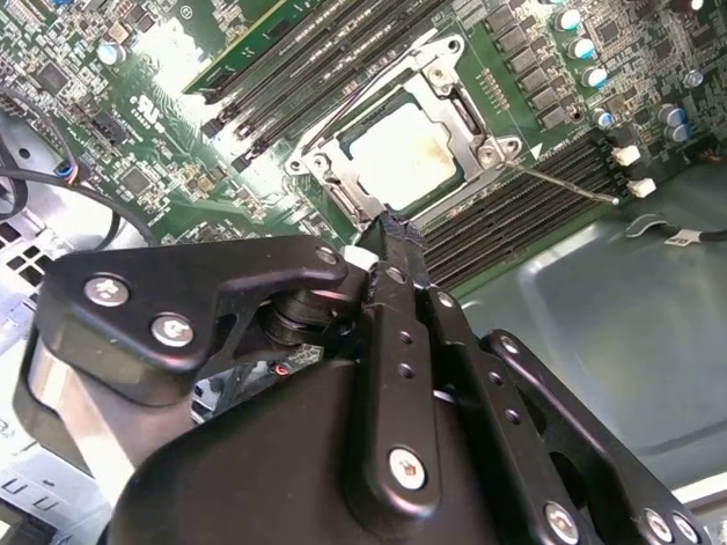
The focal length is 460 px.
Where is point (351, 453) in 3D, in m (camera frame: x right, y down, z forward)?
(-0.002, 0.026, 0.066)

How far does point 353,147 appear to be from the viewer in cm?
22.2

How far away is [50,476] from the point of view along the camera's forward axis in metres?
0.238

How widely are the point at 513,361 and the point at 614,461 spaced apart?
0.029m

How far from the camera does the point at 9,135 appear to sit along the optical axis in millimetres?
240

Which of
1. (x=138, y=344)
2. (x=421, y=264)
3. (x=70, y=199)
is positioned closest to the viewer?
(x=138, y=344)

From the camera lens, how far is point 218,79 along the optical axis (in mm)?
196

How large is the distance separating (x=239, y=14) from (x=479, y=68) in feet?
0.363

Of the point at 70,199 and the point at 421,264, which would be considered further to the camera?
the point at 70,199

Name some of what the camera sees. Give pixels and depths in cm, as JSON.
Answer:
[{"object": "thin metal lever", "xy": [564, 183], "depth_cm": 23.4}, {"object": "cpu", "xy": [402, 151], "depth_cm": 22.2}, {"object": "cover", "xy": [472, 123], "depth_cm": 21.9}]

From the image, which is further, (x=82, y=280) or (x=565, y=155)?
(x=565, y=155)

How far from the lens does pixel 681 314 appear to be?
181mm

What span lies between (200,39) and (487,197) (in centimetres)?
15.8

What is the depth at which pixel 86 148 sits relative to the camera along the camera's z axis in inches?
9.13

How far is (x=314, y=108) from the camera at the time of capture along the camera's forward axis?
0.715 ft

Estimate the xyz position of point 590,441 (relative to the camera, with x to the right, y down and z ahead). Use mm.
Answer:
(47, 35, 96)

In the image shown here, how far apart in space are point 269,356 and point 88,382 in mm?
44

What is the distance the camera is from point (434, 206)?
240mm
